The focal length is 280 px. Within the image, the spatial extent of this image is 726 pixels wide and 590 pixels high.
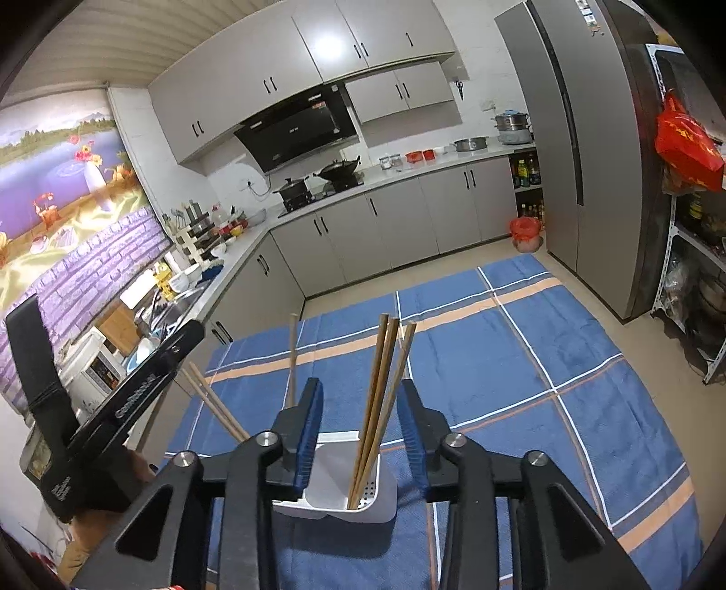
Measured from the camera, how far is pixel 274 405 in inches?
17.63

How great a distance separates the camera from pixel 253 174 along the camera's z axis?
7.303ft

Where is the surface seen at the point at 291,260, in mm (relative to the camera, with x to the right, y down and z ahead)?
(-539, -435, 2178)

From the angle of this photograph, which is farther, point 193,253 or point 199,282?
point 193,253

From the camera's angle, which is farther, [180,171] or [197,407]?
[180,171]

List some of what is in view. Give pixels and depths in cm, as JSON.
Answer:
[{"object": "white holder", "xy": [341, 495], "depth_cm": 26.9}, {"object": "blue checked cloth", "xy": [522, 363], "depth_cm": 33.8}]

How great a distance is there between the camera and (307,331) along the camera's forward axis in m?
0.594

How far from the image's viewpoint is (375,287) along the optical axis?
219.3 cm

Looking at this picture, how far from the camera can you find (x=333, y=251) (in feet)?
7.043

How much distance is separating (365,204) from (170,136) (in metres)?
1.825

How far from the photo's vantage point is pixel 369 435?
0.227 metres

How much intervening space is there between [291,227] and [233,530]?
214.2 cm

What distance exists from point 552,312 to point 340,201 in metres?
1.792

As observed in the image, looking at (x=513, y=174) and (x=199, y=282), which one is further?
(x=513, y=174)

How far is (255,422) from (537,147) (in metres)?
2.010

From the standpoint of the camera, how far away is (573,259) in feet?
4.556

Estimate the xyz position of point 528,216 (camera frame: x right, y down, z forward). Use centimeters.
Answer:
(134.7, -77.3, 181.7)

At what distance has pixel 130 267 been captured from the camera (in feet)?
3.987
